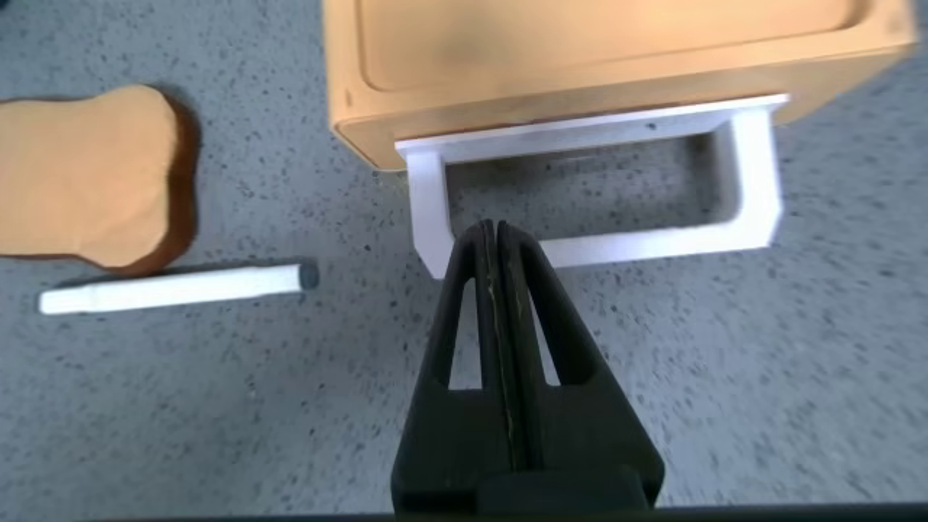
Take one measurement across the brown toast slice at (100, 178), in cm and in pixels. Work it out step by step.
True size ≈ 8.8 cm
Endpoints: (100, 96), (100, 266)
Size in the image = 266 − 96 = 170 px
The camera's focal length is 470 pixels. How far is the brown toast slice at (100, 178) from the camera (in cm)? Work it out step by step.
Depth = focal length × true size / size in the image = 470 × 8.8 / 170 = 24.3 cm
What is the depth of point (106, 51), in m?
0.27
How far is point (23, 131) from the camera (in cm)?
24.2
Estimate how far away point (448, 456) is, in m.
0.07
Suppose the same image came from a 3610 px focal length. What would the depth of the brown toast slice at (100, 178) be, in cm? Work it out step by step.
Depth = focal length × true size / size in the image = 3610 × 8.8 / 170 = 186.9 cm
